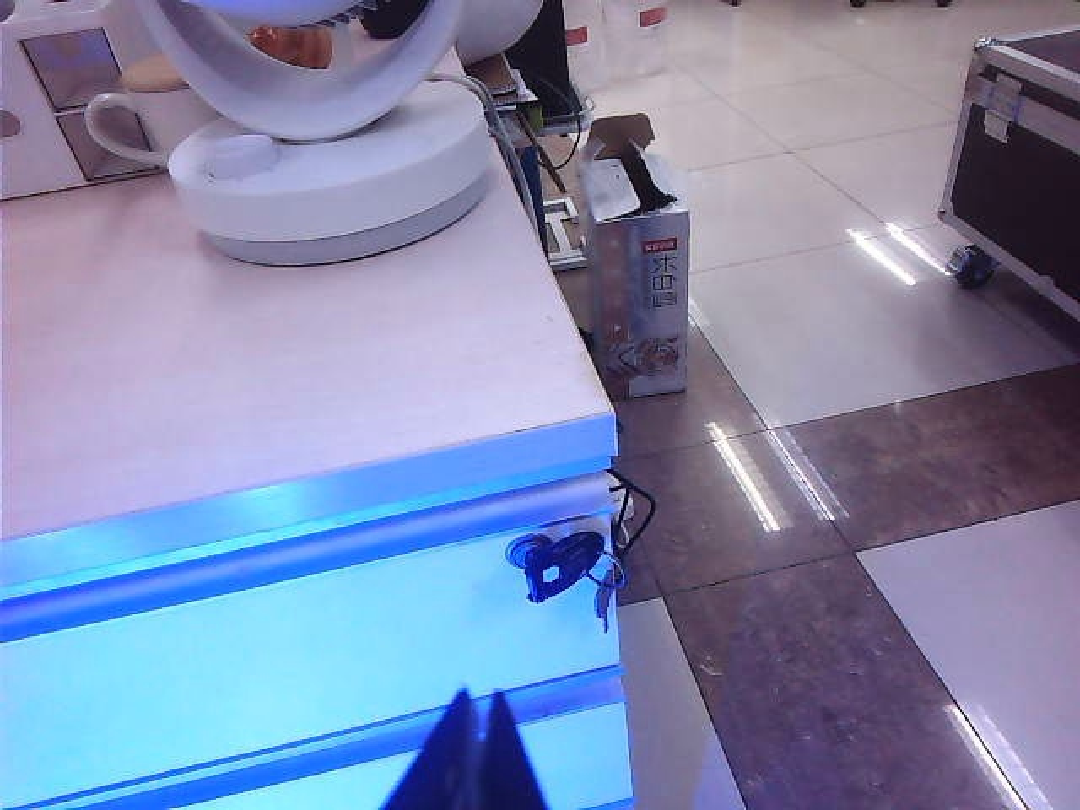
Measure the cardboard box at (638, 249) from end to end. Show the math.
Real span ≈ 53.7 cm
Endpoints: (628, 117), (649, 393)
Span in the image = √((649 − 628)² + (393 − 117)²) = 277 px
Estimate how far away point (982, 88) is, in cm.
155.3
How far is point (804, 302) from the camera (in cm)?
175.7
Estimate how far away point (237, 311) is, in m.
0.428
